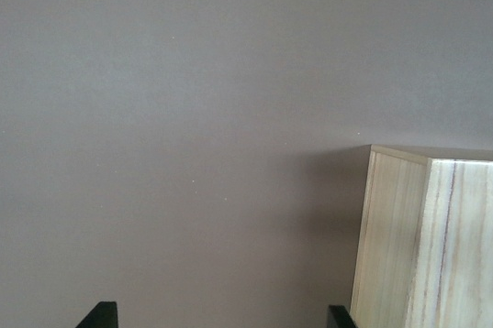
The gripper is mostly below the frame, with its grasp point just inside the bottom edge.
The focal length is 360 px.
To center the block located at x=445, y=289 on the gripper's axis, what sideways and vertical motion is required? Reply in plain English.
In the gripper's own frame, pointing the fingers straight at the block located at x=445, y=289 calls for a shift of 26.4 centimeters to the right and 8.6 centimeters down.
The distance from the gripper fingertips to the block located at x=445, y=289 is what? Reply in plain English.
The block located at x=445, y=289 is located 39.3 centimeters from the end effector's fingertips.
